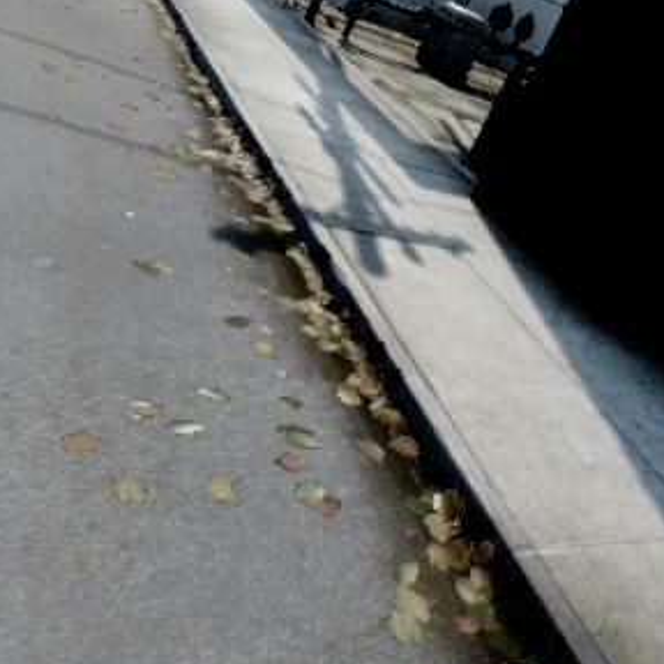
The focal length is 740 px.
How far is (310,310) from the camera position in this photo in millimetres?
4946

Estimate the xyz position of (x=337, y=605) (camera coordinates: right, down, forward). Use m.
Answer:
(0.03, 1.04, 3.23)

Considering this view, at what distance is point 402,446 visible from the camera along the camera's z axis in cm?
415

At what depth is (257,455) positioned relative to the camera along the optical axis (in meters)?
3.71

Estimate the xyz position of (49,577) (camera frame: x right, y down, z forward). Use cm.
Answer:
(-97, 81, 284)

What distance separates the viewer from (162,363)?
3977 mm

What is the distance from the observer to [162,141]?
20.8 ft

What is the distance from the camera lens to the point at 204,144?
6.67 meters

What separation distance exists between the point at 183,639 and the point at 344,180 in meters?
4.60

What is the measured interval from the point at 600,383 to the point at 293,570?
9.63 ft

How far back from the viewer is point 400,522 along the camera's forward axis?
3733mm

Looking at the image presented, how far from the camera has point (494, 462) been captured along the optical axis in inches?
160

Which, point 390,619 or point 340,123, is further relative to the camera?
point 340,123

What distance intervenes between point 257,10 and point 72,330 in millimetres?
10136

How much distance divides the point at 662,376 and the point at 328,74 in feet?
21.3

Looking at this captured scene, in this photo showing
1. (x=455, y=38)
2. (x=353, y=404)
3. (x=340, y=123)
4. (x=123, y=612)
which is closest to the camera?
(x=123, y=612)

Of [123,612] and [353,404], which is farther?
[353,404]

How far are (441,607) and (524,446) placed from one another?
3.85 ft

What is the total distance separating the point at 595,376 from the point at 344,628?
9.78 feet

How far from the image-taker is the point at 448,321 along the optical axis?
5.17m

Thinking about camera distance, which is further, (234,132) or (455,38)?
(455,38)

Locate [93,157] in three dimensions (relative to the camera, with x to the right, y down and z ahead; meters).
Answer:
(-1.82, -1.35, 5.57)

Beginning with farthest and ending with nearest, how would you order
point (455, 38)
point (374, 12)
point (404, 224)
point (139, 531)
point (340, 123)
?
point (374, 12)
point (455, 38)
point (340, 123)
point (404, 224)
point (139, 531)
